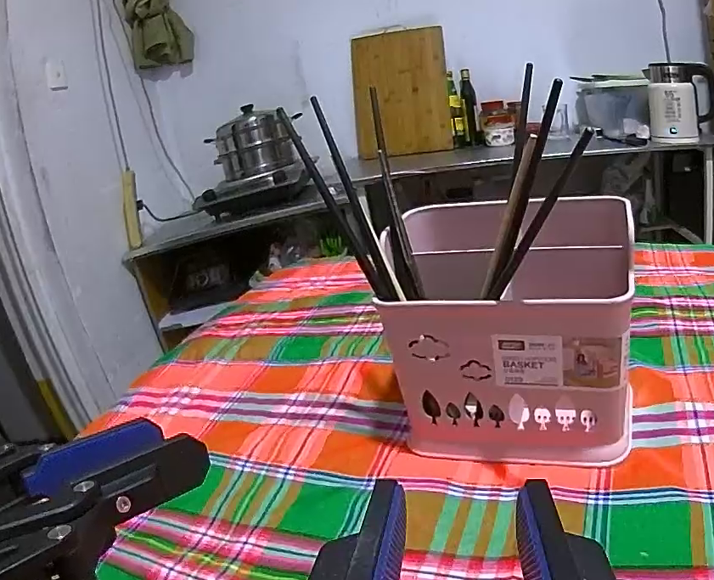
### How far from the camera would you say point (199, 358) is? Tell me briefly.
54.6 cm or so.

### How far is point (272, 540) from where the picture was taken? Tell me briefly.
Maybe 28.8 cm.

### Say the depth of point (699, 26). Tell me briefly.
It's roughly 144.1 cm from the lens.

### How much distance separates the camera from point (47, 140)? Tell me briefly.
The depth is 120.2 cm.

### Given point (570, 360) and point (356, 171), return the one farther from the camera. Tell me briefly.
Point (356, 171) is further away.

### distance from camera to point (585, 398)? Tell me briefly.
Estimated at 26.7 cm.

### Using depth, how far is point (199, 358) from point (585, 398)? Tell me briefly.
Around 40.8 cm, point to point.

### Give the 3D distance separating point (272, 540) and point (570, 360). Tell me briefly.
Estimated: 20.4 cm.

